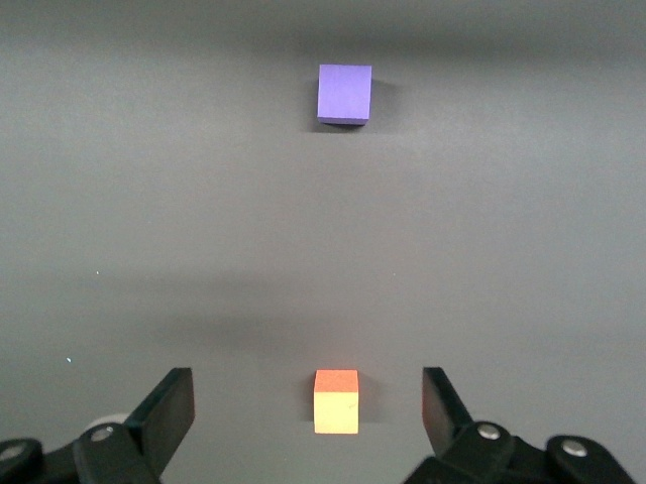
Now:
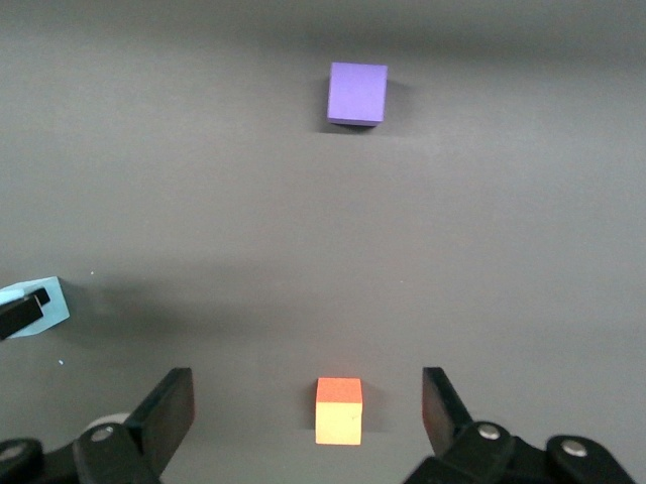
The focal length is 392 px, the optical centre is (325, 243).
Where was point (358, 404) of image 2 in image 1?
[355, 394]
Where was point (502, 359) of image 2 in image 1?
[495, 348]
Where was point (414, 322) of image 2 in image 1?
[408, 313]
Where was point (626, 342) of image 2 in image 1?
[616, 329]
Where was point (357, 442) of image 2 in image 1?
[355, 431]
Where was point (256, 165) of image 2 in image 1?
[252, 165]
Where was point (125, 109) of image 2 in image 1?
[126, 115]
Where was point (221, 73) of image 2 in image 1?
[216, 78]
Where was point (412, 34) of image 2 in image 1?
[396, 36]
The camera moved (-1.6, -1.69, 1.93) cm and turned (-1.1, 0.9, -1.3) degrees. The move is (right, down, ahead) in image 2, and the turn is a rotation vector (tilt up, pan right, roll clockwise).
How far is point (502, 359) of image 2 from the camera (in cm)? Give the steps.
Match in image 1: (495, 348)
Lens distortion: small
With the camera's turn undone = (495, 348) rotated by (1.1, -0.9, 1.3) degrees = (485, 343)
Parallax in x = 485 - 502 = -17 px
Pixels from centre = 485 - 325 = 160 px
Depth = (focal length · move right - pixels from centre · move ahead) / parallax = (392 · (-1.6) - 160 · 1.93) / (-17) = (-627.2 - 308.8) / (-17) = -936 / (-17) = 55.1 cm
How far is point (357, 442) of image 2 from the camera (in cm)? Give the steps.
Match in image 1: (355, 431)
Lens distortion: small
With the camera's turn undone = (355, 431) rotated by (1.1, -0.9, 1.3) degrees = (344, 422)
Parallax in y = 422 - 442 = -20 px
Pixels from centre = 422 - 243 = 179 px
Depth = (focal length · move down - pixels from centre · move ahead) / parallax = (392 · (-1.69) - 179 · 1.93) / (-20) = (-662.48 - 345.47) / (-20) = -1007.95 / (-20) = 50.4 cm
